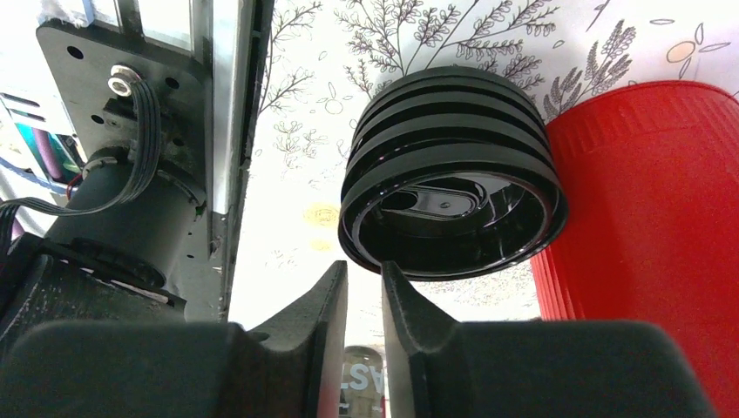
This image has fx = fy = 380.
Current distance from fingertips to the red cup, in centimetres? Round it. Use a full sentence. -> The straight-line distance between the gripper tips and the red cup is 10 cm.
